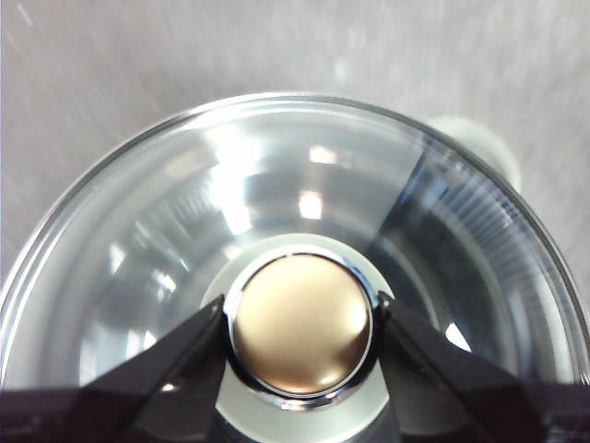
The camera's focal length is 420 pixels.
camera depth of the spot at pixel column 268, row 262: 4 inches
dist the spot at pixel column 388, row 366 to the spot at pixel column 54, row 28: 17 inches
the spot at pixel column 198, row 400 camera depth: 4 inches
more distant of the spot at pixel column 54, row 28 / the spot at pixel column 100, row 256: The spot at pixel column 54, row 28
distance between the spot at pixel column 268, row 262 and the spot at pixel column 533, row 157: 14 inches
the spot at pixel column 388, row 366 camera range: 4 inches
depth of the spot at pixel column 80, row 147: 14 inches
